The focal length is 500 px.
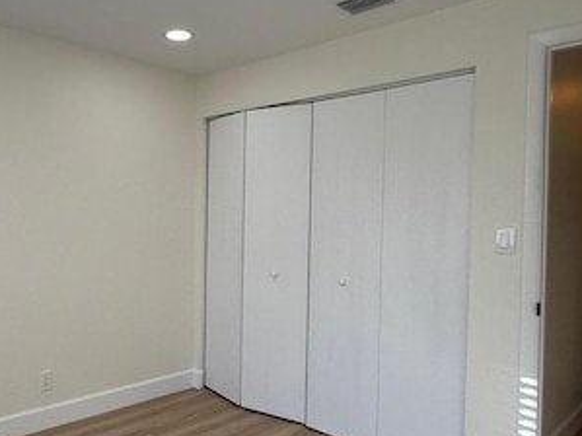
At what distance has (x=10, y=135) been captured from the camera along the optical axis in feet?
8.86

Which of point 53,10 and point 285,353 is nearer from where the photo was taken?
point 53,10

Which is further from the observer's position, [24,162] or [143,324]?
[143,324]

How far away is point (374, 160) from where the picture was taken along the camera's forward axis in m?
3.13

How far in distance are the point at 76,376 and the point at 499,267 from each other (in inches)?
100

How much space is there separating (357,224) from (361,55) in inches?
39.6

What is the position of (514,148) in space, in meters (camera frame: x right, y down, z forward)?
(0.99, -0.32, 2.64)

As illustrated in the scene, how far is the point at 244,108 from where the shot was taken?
3.70 m

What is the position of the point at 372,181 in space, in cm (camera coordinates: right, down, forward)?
(43, -21, 314)

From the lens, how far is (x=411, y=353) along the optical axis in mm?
2999

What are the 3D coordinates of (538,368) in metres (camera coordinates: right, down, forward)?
(1.07, 0.69, 2.59)

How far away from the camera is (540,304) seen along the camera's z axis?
8.55ft

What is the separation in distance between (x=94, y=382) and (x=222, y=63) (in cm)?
245

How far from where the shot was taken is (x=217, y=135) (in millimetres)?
3900

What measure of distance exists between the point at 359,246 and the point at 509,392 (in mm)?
1049

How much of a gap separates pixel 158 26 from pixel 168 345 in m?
2.31

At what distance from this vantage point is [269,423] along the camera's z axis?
3.41m

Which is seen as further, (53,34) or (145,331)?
(145,331)

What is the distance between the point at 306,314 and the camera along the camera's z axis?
11.2 ft

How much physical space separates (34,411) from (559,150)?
3466 millimetres

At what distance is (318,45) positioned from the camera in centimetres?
332
